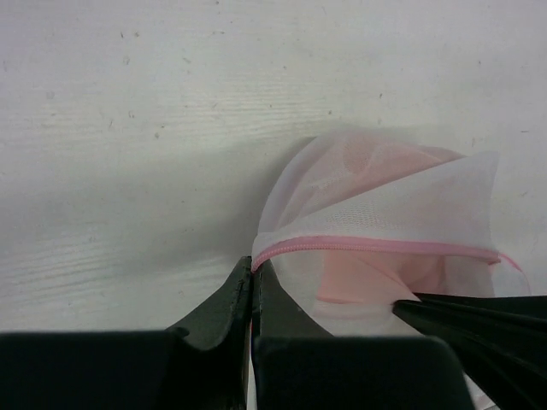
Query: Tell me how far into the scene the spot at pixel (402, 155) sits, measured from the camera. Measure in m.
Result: 0.243 meters
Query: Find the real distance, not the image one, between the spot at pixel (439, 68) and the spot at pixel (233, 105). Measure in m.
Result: 0.170 meters
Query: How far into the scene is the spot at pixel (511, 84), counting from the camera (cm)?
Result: 28.9 centimeters
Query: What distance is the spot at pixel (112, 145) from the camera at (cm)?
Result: 19.5 centimeters
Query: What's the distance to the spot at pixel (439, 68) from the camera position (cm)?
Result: 26.2 centimeters
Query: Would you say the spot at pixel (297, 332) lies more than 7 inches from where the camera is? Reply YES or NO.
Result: NO
